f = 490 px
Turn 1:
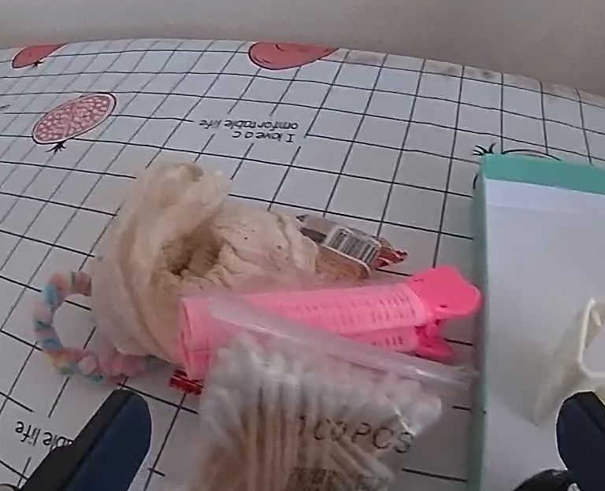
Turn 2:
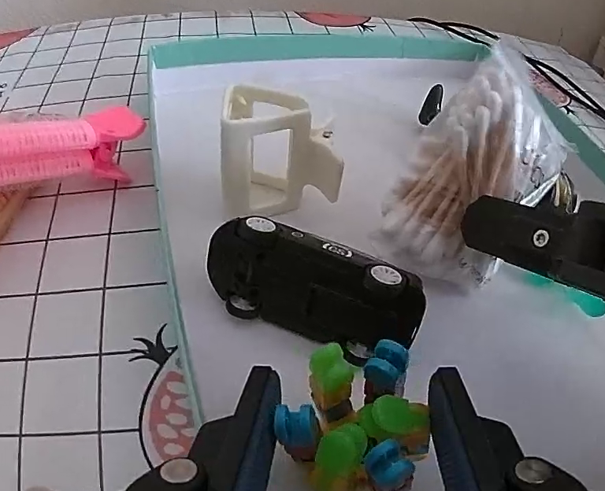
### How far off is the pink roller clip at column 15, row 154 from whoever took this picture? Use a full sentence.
Relative to the camera, the pink roller clip at column 15, row 154 sits at a depth of 16.3 centimetres.

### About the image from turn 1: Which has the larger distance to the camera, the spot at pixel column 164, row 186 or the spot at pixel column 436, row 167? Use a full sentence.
As for the spot at pixel column 164, row 186 and the spot at pixel column 436, row 167, the farther away is the spot at pixel column 436, row 167.

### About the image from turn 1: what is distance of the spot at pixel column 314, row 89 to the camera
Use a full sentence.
The depth at the spot at pixel column 314, row 89 is 31.8 centimetres.

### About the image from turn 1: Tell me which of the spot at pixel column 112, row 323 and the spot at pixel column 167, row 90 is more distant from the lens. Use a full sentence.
Out of the spot at pixel column 112, row 323 and the spot at pixel column 167, row 90, the one further from the camera is the spot at pixel column 167, row 90.

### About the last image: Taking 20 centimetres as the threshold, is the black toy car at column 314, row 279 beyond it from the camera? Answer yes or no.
No.

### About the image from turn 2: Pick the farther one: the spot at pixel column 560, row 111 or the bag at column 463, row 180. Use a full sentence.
When the spot at pixel column 560, row 111 and the bag at column 463, row 180 are compared by camera distance, the farther is the spot at pixel column 560, row 111.

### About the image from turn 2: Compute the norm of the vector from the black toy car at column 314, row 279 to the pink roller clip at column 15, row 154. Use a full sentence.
The distance from the black toy car at column 314, row 279 to the pink roller clip at column 15, row 154 is 12.6 centimetres.

